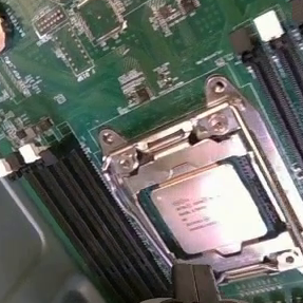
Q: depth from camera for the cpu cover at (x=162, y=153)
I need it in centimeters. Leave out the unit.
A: 17.7
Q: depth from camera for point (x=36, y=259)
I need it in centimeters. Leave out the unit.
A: 21.4
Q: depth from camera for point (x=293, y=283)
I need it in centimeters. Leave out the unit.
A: 19.2
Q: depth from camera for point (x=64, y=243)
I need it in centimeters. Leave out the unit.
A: 23.0
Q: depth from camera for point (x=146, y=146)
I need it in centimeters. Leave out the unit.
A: 17.8
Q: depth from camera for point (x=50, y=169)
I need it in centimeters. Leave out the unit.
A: 20.2
